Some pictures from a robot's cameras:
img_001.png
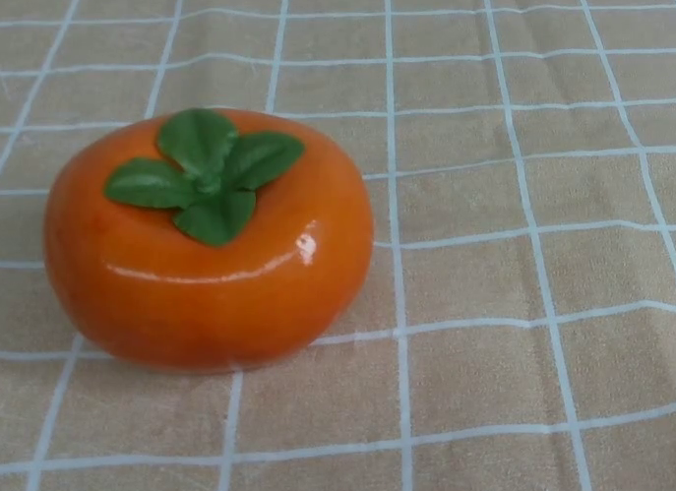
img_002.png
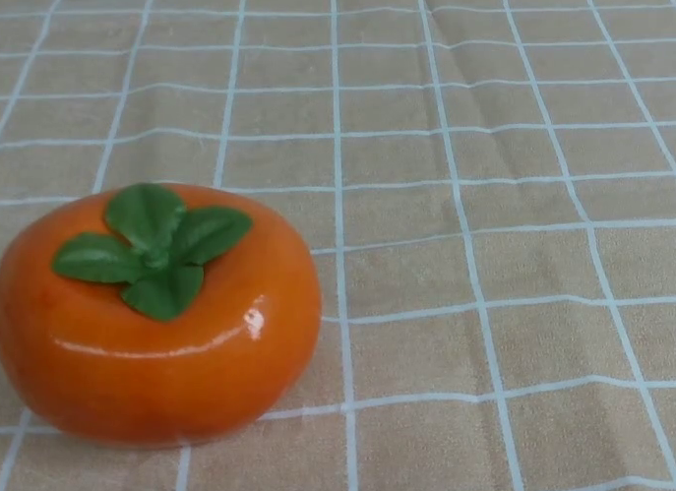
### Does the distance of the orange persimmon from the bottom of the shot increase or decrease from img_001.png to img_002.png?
decrease

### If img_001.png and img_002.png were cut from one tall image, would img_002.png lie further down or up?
up

